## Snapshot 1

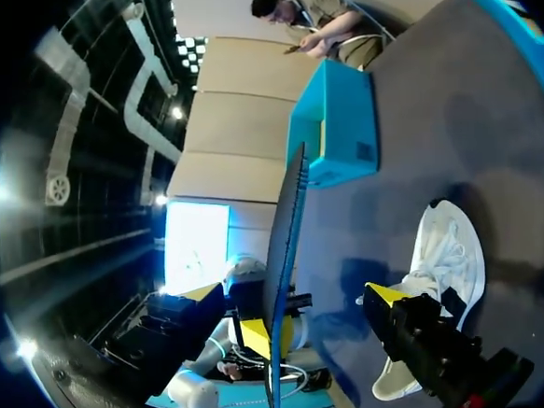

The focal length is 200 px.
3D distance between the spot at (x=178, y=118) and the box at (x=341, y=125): 20.0 ft
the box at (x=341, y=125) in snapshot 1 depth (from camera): 1.3 ft
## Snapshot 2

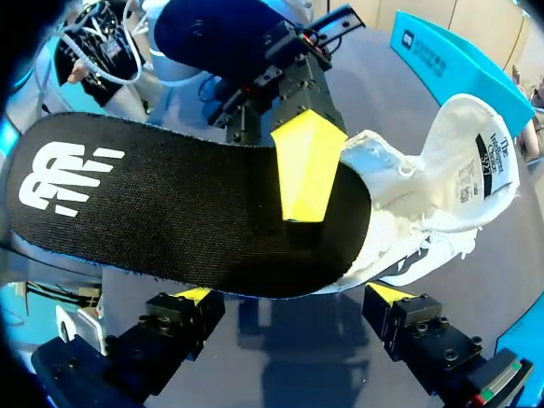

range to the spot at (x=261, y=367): 0.5 ft
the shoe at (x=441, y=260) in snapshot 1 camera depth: 0.5 ft
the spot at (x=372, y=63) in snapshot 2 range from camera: 1.1 ft
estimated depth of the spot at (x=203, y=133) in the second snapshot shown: 1.0 ft
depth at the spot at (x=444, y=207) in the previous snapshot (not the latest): 0.6 ft
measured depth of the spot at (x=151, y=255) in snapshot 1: 17.7 ft
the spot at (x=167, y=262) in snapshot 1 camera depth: 5.6 ft
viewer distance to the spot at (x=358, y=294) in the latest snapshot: 0.6 ft
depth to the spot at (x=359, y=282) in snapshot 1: 1.4 ft
